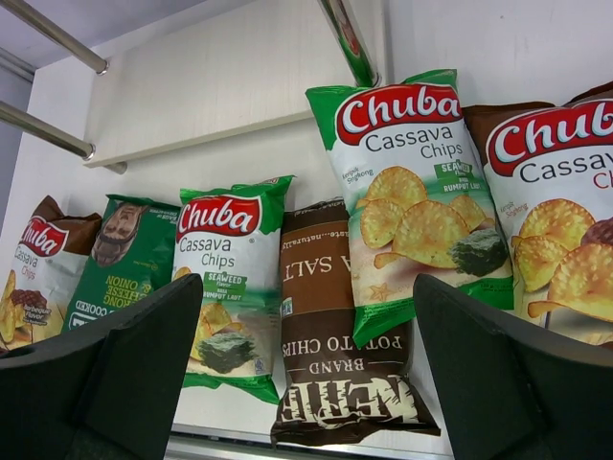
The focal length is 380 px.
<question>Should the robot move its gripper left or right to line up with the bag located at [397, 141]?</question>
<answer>right</answer>
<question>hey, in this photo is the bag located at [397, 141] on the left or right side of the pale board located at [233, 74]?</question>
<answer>right</answer>
